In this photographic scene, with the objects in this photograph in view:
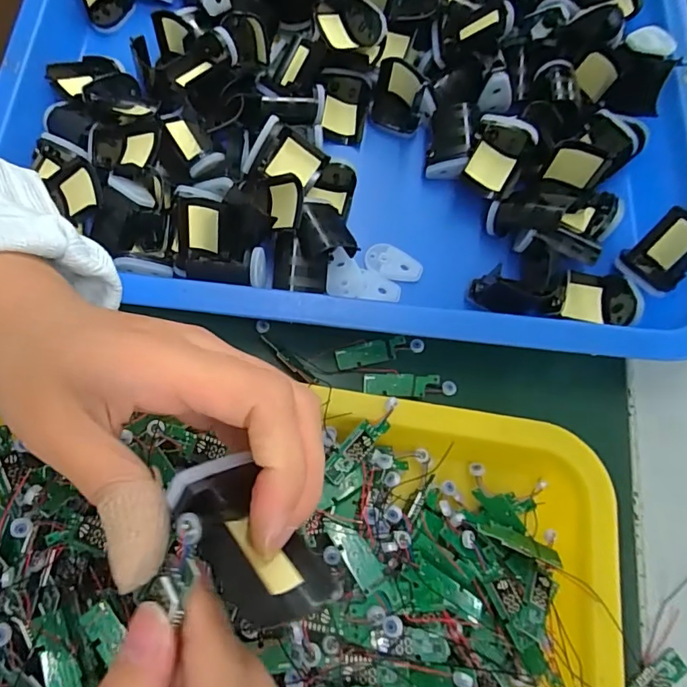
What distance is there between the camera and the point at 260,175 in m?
0.296

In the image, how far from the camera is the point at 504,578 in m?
0.254

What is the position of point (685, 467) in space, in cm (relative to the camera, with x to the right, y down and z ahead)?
(18.5, 6.9, 30.8)

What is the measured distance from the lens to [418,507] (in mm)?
262

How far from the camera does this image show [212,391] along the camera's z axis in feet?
0.419

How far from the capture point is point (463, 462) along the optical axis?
28.8 cm

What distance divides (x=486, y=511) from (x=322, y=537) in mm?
95

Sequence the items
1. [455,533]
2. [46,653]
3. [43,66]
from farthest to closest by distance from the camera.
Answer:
[43,66] → [455,533] → [46,653]

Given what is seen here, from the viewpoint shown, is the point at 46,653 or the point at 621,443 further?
the point at 621,443

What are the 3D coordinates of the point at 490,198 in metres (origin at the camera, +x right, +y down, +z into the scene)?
(0.087, -0.089, 0.321)

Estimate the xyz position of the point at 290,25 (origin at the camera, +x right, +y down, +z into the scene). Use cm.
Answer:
(-3.9, -21.5, 33.1)

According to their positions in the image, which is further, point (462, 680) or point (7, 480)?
point (462, 680)

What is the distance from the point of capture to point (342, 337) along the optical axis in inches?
11.70

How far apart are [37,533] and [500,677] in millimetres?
222

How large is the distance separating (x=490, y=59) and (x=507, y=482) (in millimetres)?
262

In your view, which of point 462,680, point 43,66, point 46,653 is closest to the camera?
point 46,653

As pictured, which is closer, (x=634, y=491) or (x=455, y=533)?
(x=455, y=533)

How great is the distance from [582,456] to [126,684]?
23.1 cm

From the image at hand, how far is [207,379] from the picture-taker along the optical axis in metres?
0.128

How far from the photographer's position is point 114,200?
0.277 m

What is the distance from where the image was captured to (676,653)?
0.907 feet

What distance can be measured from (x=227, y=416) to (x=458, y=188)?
25.4cm

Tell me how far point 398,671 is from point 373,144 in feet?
1.008
